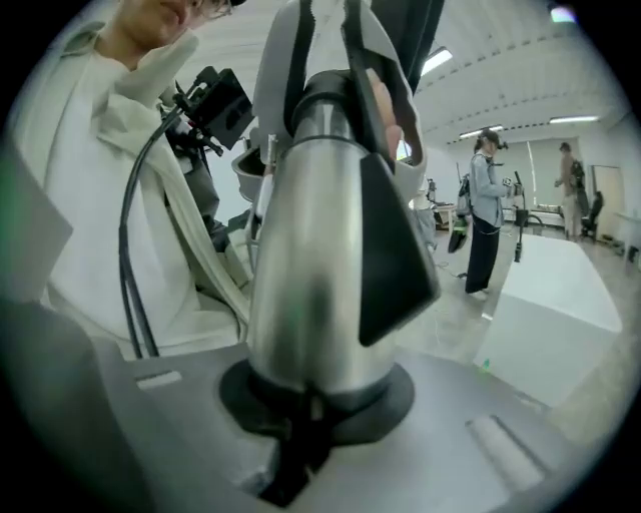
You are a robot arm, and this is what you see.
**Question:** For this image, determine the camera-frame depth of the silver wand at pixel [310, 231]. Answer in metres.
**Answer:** The depth is 0.052 m.

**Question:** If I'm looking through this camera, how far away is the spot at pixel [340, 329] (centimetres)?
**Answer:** 4.6 cm, roughly.

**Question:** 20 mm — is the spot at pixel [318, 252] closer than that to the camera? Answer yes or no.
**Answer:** no

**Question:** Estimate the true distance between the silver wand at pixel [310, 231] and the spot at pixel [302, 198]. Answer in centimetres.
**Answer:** Estimated: 1.4 cm.

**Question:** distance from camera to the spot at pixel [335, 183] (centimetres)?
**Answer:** Somewhere near 5.5 cm.

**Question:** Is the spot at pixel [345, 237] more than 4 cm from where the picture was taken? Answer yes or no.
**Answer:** yes

